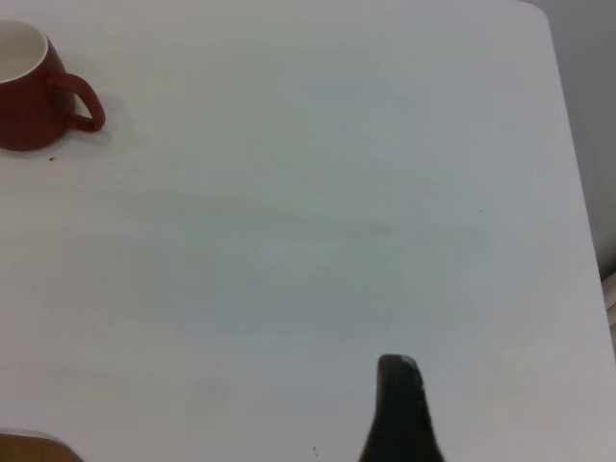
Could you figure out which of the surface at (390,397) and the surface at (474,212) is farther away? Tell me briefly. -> That's the surface at (474,212).
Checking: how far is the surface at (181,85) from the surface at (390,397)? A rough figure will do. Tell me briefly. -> About 0.56 m.
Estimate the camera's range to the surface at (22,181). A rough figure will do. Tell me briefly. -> That's 0.54 m.
